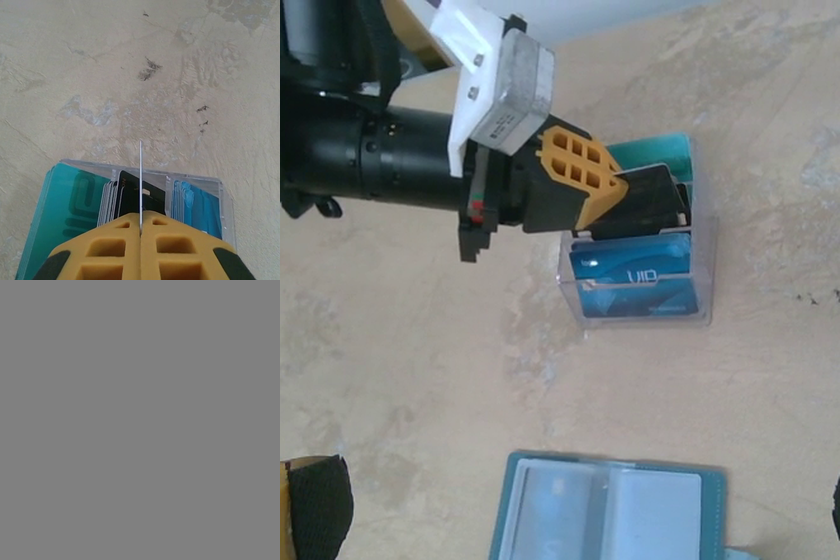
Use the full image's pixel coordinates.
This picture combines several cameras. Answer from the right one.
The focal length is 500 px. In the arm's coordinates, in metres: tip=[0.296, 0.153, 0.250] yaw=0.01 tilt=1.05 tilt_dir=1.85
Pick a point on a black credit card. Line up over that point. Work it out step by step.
Black credit card: pixel (646, 193)
Spot straight below the gripper: (768, 550)
Gap right in the image ≈ -0.030 m
Gap up in the image ≈ 0.206 m
Image right, in the arm's axes = (cos(yaw), sin(yaw)) = (cos(0.01), sin(0.01)) = (1.000, 0.010)
Image up, in the arm's axes = (-sin(yaw), cos(yaw)) = (-0.010, 1.000)
Move = gap right × image right + gap up × image up = -0.030 × (1.000, 0.010) + 0.206 × (-0.010, 1.000) = (-0.032, 0.206) m
Target = tip + move = (0.296, 0.153) + (-0.032, 0.206) = (0.264, 0.359) m
Distance to move = √((-0.032)² + 0.206²) = 0.208 m
Lined up already (within 0.02 m)? 0.208 ≥ 0.02, so no
